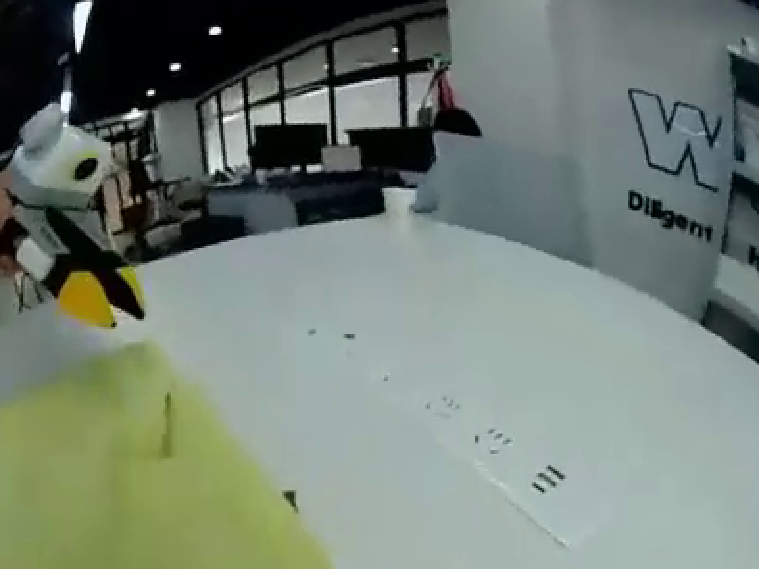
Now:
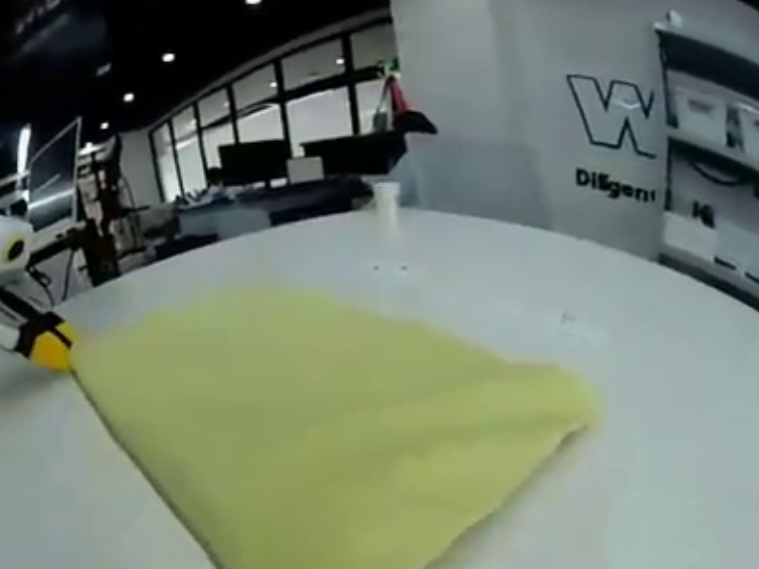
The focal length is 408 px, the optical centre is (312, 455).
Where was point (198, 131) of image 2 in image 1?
[245, 107]
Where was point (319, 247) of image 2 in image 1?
[283, 277]
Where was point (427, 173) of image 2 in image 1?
[457, 182]
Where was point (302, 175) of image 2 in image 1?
[338, 164]
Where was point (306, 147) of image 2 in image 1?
[350, 134]
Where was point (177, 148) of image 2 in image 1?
[224, 122]
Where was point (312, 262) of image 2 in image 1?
[254, 307]
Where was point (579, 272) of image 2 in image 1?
[610, 352]
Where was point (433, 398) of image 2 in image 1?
out of view
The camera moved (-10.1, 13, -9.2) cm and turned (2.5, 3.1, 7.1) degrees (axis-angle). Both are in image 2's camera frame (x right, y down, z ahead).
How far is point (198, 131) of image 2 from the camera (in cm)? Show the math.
Same point in image 1: (245, 107)
Lens distortion: too large to triangulate
Depth by eye ≈ 420.4 cm
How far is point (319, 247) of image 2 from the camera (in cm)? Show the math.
Same point in image 1: (283, 277)
Lens distortion: too large to triangulate
Depth by eye ≈ 57.9 cm
